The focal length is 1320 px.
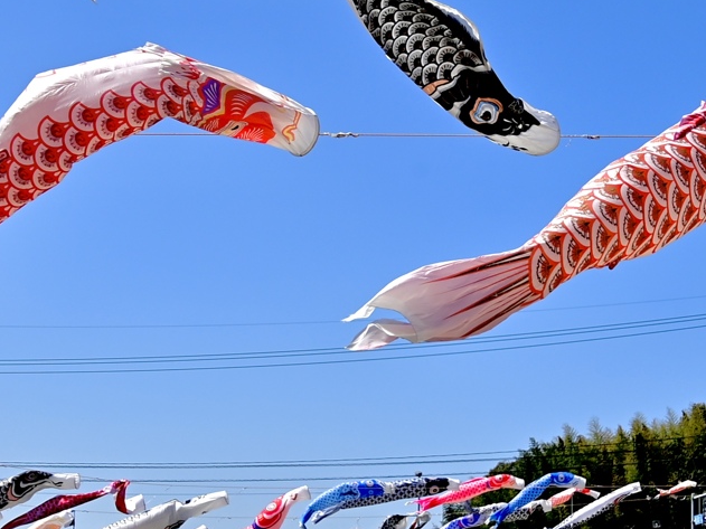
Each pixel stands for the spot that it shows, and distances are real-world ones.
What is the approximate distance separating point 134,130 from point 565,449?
73.5 m

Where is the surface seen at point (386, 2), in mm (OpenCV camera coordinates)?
(215, -1696, 8575)

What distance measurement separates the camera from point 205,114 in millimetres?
9322

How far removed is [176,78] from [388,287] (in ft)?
10.9

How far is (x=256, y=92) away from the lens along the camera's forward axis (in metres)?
9.34

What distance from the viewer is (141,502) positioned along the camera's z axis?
34.6 m

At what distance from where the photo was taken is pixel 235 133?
9.50 meters

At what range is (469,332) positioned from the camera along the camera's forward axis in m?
6.78

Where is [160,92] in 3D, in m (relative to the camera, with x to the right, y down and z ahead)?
(-1.33, -1.19, 9.07)

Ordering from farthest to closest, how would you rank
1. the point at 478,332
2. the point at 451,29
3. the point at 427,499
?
the point at 427,499 > the point at 451,29 > the point at 478,332

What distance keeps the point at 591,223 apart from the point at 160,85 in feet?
10.6

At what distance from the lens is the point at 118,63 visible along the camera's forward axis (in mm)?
9095

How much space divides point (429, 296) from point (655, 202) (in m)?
2.04

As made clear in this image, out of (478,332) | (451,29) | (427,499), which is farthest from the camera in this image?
(427,499)

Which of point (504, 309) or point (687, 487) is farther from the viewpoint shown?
point (687, 487)

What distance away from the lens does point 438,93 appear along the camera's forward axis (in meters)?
8.28

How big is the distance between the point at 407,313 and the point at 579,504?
64.8 metres

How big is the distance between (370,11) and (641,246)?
2.34 meters

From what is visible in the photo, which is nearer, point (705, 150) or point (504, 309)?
point (504, 309)

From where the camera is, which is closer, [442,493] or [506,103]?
[506,103]

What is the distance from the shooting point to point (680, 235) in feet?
27.3

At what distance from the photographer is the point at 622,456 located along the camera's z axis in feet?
249

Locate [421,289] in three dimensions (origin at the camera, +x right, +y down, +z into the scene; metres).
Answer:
(0.34, 0.12, 6.53)
